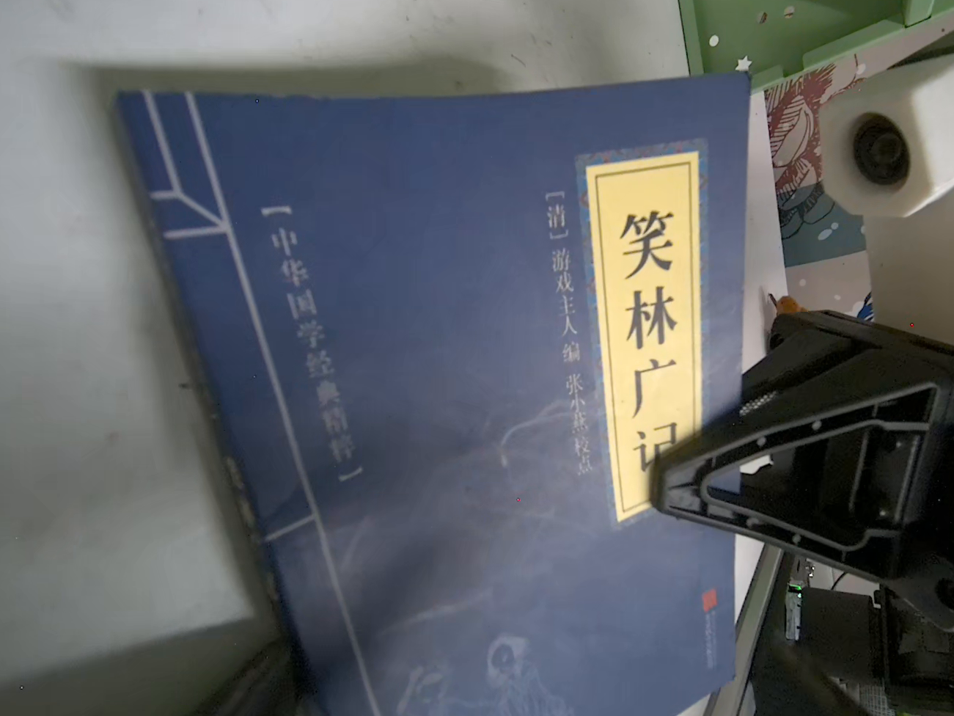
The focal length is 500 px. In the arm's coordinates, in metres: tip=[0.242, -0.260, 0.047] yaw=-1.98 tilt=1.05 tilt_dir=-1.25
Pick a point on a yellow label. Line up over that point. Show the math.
Yellow label: at (646, 233)
Going straight down, the gripper lands at: (415, 638)
Error right in the image ≈ 0.035 m
Error up in the image ≈ 0.090 m
Image right, in the arm's axes = (cos(yaw), sin(yaw)) = (cos(-1.98), sin(-1.98)) = (-0.398, -0.917)
Image up, in the arm's axes = (-sin(yaw), cos(yaw)) = (0.917, -0.398)
Move = error right * image right + error up * image up = 0.035 * (-0.398, -0.917) + 0.090 * (0.917, -0.398) = (0.069, -0.068) m
New position = tip + move = (0.242, -0.260) + (0.069, -0.068) = (0.311, -0.328) m
Length of the move = sqrt(0.069^2 + (-0.068)^2) = 0.097 m
Lined up to begin with (within 0.02 m)? 0.097 >= 0.02, so no
